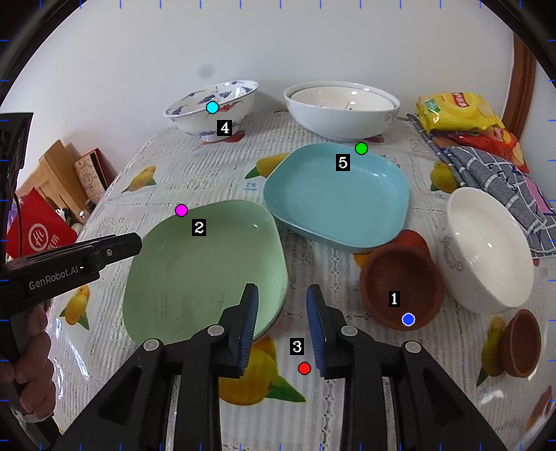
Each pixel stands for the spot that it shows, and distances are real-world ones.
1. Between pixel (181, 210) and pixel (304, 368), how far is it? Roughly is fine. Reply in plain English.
~22 cm
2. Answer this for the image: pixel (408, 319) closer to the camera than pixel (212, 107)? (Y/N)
Y
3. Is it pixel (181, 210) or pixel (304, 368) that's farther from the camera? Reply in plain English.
Pixel (181, 210) lies farther out.
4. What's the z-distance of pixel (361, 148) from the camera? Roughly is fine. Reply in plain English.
Roughly 28 cm from the viewpoint.
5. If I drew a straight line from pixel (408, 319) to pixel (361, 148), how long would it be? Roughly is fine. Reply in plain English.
I'd say 24 cm.
